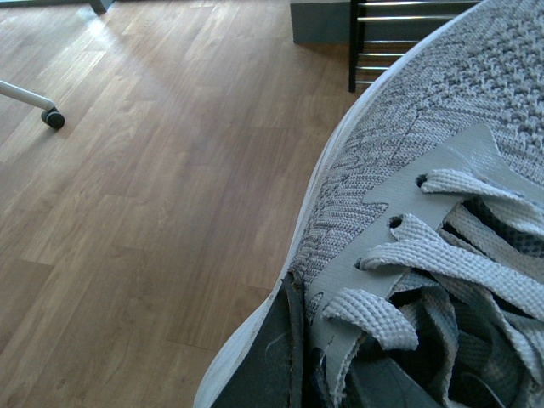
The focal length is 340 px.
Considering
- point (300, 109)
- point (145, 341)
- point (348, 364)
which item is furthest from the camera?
point (300, 109)

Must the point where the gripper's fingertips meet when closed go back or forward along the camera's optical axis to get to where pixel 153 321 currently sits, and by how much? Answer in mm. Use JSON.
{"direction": "forward", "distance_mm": 481}

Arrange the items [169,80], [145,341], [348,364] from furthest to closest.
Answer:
[169,80], [145,341], [348,364]

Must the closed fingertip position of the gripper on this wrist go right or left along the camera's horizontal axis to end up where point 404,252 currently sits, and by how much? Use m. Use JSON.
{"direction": "right", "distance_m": 0.020}

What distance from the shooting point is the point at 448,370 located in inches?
3.11

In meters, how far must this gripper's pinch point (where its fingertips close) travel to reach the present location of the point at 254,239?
0.540

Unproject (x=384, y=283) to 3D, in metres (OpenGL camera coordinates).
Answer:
(0.024, -0.016, -0.073)

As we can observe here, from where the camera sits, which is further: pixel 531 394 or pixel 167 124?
pixel 167 124

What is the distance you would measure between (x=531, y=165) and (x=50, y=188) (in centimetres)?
95.3

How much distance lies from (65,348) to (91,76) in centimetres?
89.2

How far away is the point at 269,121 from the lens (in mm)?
807

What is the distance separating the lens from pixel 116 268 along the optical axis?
657mm

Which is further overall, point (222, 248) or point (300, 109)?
point (300, 109)

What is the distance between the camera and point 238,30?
1084 millimetres

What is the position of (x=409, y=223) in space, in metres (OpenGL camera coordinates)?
(0.032, -0.003, -0.078)

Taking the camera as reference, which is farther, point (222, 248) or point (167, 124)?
point (167, 124)

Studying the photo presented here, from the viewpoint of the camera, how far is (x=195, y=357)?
0.538m

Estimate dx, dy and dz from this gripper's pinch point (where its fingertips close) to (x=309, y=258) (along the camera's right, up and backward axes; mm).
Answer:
(1, 8, 11)

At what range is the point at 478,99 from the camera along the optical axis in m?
0.098

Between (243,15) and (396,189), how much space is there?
1232mm

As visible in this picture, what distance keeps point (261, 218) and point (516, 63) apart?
571 mm

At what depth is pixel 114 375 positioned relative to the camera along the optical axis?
54.4cm

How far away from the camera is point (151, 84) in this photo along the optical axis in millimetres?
1004

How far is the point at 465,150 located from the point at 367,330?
0.056m

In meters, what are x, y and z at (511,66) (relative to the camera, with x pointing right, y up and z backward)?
(0.071, 0.042, -0.100)

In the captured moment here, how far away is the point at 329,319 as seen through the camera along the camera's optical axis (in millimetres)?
70

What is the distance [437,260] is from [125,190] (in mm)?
791
